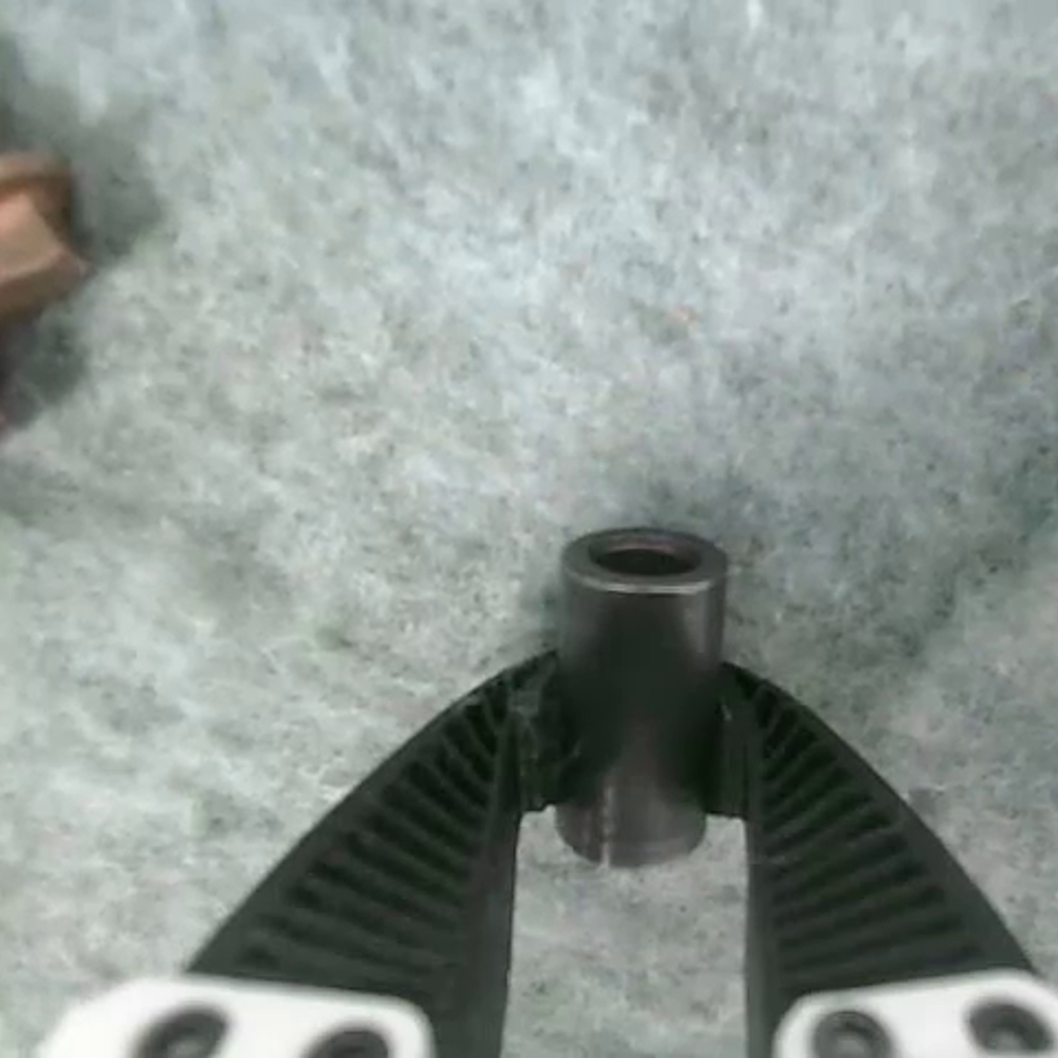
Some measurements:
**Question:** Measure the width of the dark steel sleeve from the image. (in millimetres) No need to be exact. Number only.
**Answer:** 17

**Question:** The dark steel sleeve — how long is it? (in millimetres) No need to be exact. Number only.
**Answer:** 37

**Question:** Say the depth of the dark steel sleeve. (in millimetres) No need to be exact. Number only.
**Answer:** 101

